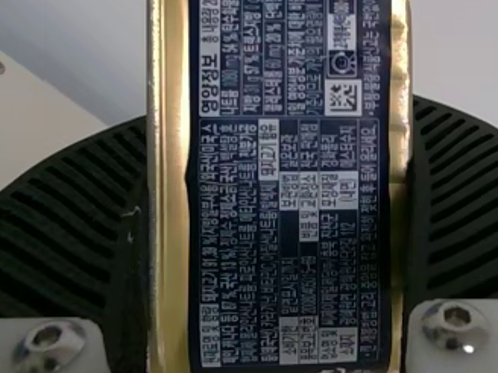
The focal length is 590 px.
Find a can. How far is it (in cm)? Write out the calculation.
Pixel: (280, 96)
Opposite edges: (149, 156), (410, 156)
Span in the image = 410 − 149 = 261 px
True span ≈ 4.6 cm
Distance = focal length × true span / span in the image = 590 × 4.6 / 261 = 10.4 cm
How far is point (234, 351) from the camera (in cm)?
10.5
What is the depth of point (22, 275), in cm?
8.1
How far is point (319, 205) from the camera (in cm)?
10.5
